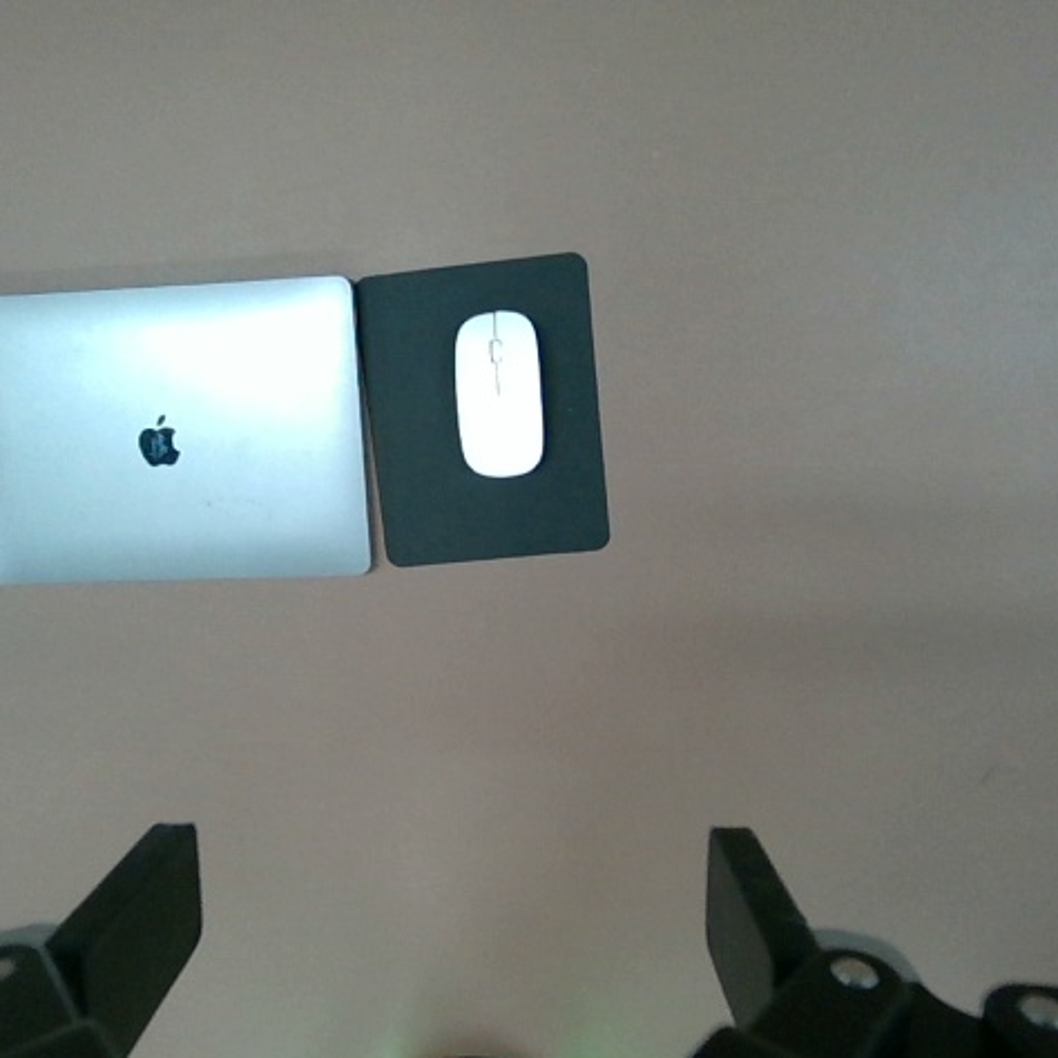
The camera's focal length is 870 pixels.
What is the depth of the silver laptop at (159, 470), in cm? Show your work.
Real size ≈ 20.9 cm
Edges: (149, 289), (166, 579)
Apparent size = √((166 − 149)² + (579 − 289)²) = 290 px
Depth = focal length × real size ÷ apparent size = 870 × 20.9 ÷ 290 = 62.7 cm
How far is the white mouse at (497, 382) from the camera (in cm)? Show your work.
Real size ≈ 11.1 cm
Edges: (492, 313), (504, 476)
Apparent size = √((504 − 492)² + (476 − 313)²) = 163 px
Depth = focal length × real size ÷ apparent size = 870 × 11.1 ÷ 163 = 59.2 cm
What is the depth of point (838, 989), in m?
0.102
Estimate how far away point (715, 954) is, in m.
0.144
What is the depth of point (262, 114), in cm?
58.9
